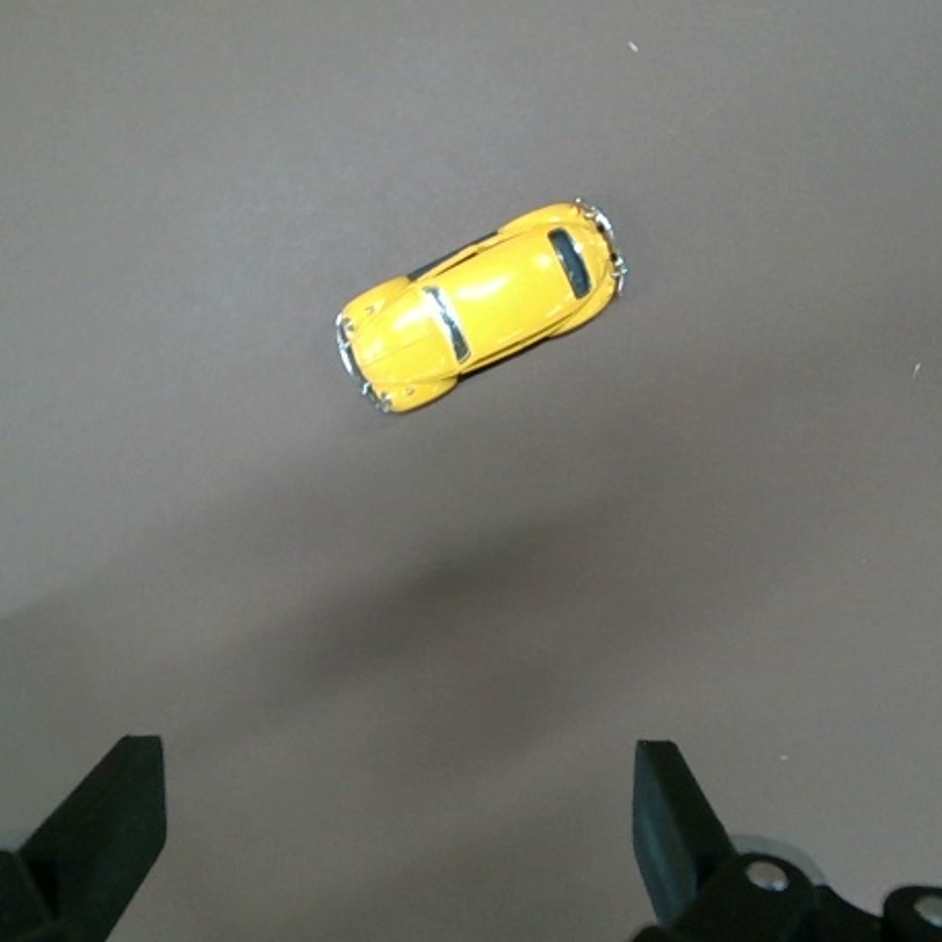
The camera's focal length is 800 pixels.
Q1. Any idea how wide the small bright yellow toy car is?
A1. Approx. 4 cm.

Q2. How long is the small bright yellow toy car in reality?
A2. Approx. 11 cm.

